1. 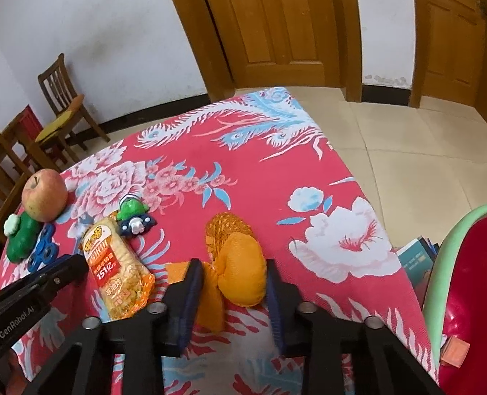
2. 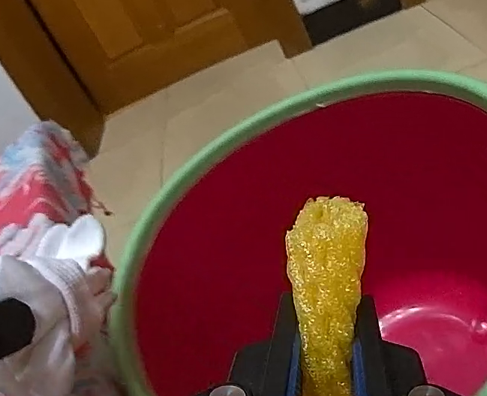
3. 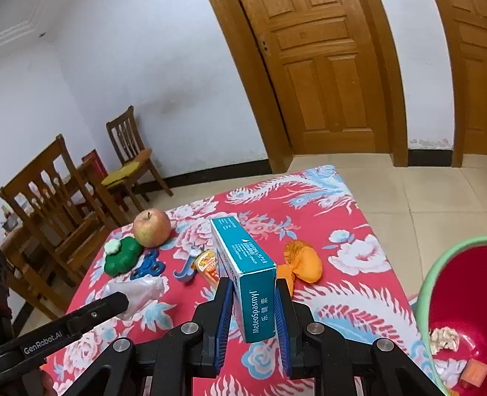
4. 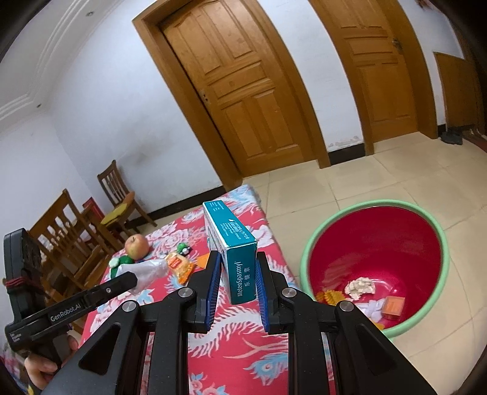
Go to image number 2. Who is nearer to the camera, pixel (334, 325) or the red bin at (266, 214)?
Pixel (334, 325).
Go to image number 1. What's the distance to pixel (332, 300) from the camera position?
11 cm.
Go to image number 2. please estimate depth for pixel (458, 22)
126 cm.
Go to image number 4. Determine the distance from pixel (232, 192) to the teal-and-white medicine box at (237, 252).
43 cm.
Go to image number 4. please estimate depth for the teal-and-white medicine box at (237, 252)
11 cm.
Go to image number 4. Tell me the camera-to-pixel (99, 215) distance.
194 cm.
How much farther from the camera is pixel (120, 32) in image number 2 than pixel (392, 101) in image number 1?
58 cm.
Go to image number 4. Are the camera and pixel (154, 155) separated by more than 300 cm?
No.
